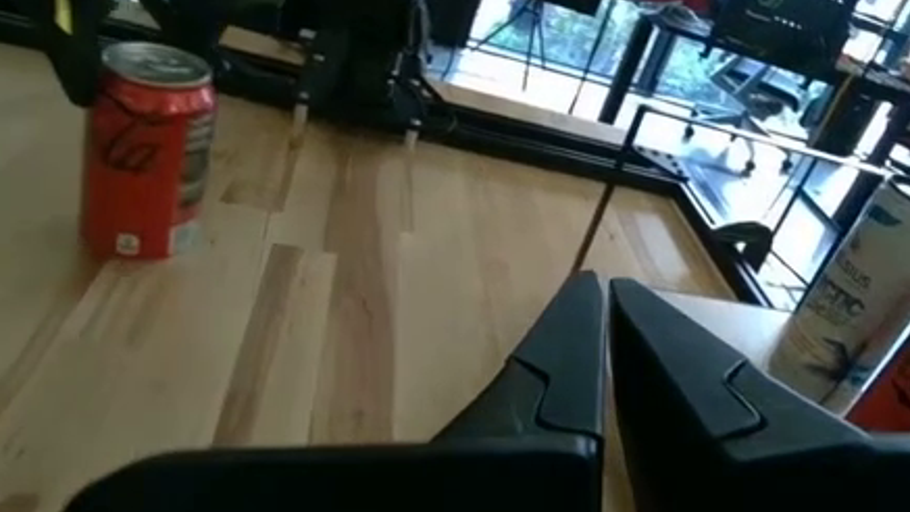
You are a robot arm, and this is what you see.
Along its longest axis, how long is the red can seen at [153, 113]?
12.9 cm.
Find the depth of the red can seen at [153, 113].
36.4 cm.
